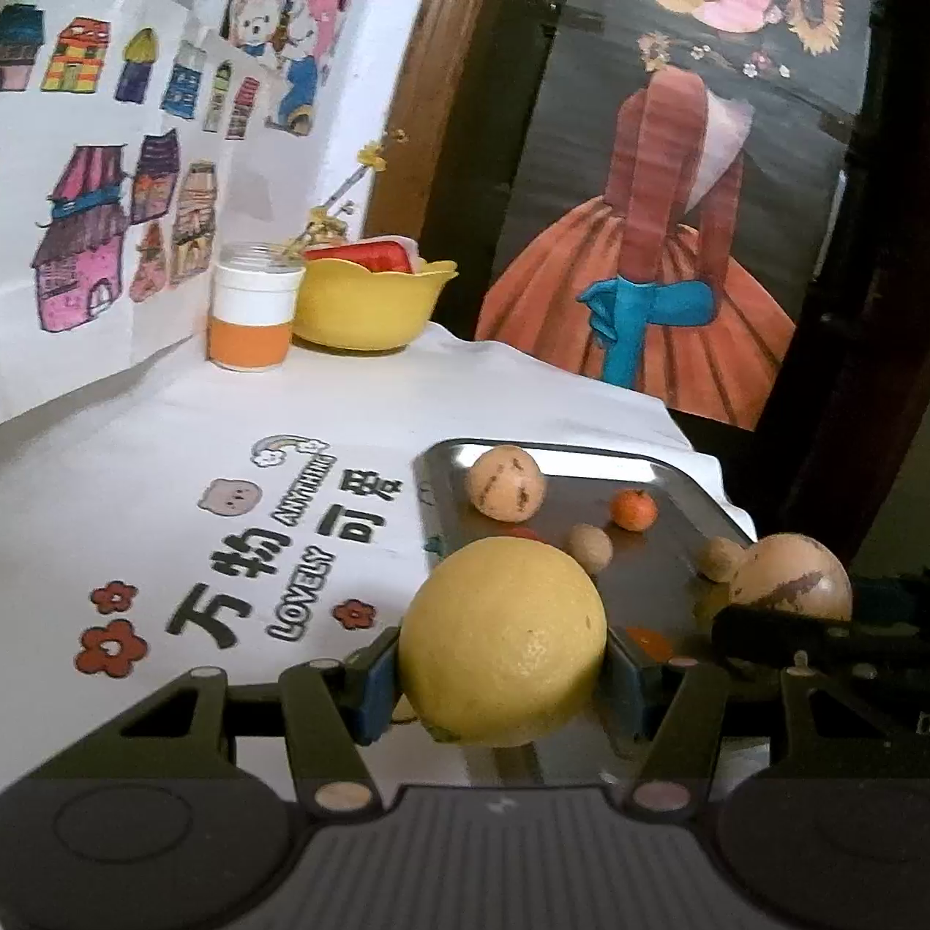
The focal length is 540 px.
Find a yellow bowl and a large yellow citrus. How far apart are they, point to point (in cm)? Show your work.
Yellow bowl: at (349, 305), depth ≈ 47.8 cm
Large yellow citrus: at (503, 635), depth ≈ 11.8 cm
Difference across the image ≈ 26.5 cm
Depth difference = 47.8 - 11.8 = 36.0 cm
Distance = √(difference across the image² + depth difference²) = √(26.5² + 36.0²) = 44.7 cm
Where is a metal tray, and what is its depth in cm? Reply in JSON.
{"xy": [650, 586], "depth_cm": 29.4}
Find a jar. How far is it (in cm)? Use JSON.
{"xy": [255, 279], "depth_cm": 38.9}
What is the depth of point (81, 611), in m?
0.17
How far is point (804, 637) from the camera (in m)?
0.14
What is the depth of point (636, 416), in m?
0.58
